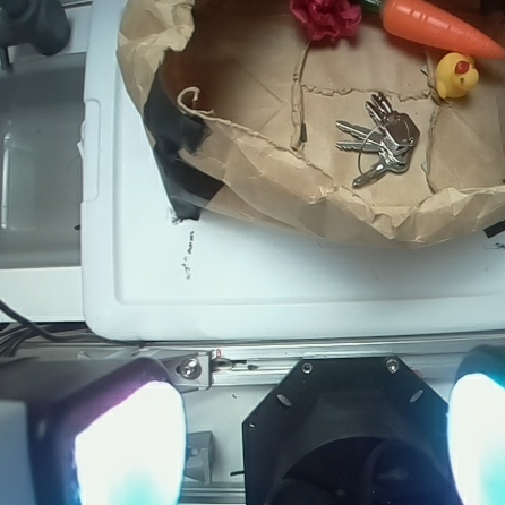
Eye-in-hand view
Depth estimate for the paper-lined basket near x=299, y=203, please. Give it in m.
0.164 meters
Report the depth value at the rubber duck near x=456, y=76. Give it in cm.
25.9 centimeters
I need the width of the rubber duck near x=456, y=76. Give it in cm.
3.1 centimeters
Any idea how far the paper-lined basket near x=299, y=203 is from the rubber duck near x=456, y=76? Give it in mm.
178 millimeters
